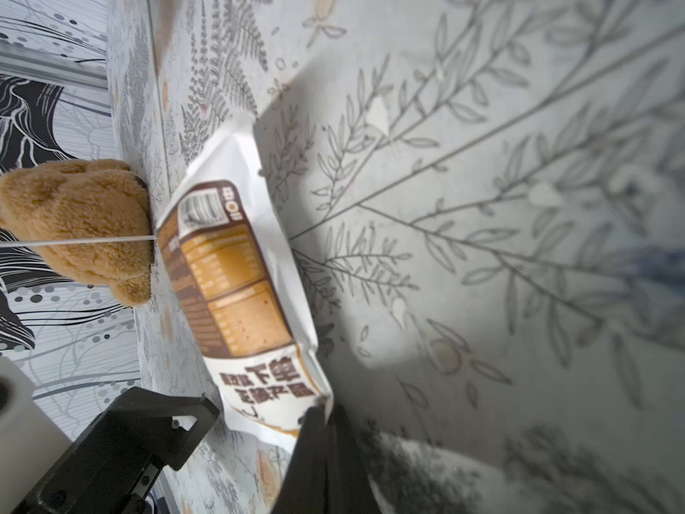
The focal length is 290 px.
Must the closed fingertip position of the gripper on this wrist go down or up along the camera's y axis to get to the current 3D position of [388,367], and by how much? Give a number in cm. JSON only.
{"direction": "up", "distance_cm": 2.2}

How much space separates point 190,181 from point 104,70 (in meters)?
0.755

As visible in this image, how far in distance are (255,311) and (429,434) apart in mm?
58

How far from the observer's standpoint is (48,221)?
256mm

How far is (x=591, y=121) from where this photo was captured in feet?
0.152

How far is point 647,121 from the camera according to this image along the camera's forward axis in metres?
0.042

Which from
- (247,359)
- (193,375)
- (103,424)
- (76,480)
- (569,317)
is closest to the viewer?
(569,317)

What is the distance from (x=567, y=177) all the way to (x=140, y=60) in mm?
397

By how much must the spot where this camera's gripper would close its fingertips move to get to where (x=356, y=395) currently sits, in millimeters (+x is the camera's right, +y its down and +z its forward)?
(10, -10, -5)

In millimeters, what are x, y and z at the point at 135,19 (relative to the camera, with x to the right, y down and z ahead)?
(-226, -241, 298)

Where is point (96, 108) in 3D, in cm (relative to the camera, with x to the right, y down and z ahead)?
(-54.3, -30.5, 59.6)

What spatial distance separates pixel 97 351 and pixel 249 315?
0.706m

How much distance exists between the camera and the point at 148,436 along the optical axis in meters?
0.201

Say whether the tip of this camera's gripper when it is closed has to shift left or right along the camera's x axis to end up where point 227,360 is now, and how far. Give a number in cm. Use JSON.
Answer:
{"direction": "left", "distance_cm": 3.6}

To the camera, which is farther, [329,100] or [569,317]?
[329,100]

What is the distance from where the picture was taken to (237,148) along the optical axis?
0.293 ft

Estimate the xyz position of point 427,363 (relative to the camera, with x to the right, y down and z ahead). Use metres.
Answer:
(0.020, 0.024, 0.071)

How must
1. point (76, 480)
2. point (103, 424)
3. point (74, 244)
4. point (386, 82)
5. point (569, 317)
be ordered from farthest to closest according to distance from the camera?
point (74, 244) > point (103, 424) > point (76, 480) > point (386, 82) > point (569, 317)

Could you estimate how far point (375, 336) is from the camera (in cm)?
8.3

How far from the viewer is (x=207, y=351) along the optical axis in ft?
0.351

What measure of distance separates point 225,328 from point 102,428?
0.576 feet

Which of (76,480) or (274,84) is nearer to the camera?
(274,84)

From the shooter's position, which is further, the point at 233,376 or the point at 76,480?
the point at 76,480

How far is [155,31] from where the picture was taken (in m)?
0.236

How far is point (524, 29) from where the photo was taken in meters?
0.051

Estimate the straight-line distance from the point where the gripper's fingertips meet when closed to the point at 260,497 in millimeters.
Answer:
102
